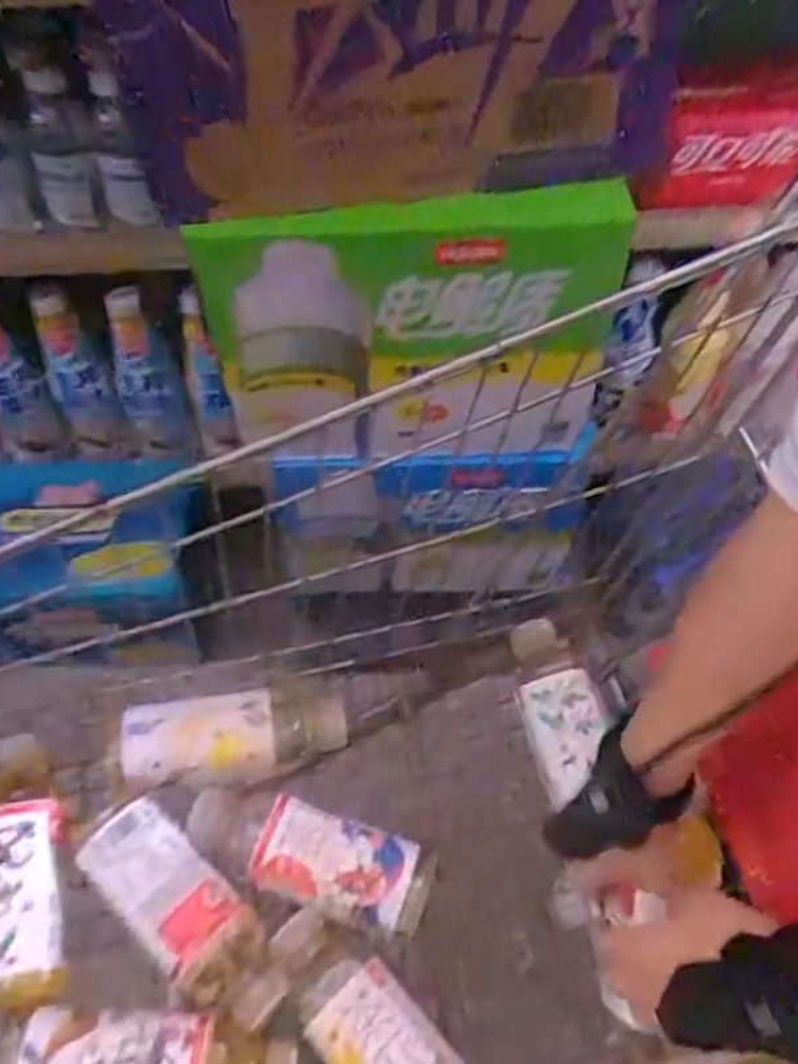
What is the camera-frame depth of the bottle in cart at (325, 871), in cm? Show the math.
Edges: (189, 812), (427, 899)
True size across the line of sight ≈ 18.4 cm
Size in pixels = √((427 − 189)² + (899 − 812)²) = 253 px
Focal length ≈ 800 px
Distance from the camera = focal length × true size ÷ size in pixels = 800 × 18.4 ÷ 253 = 58.2 cm
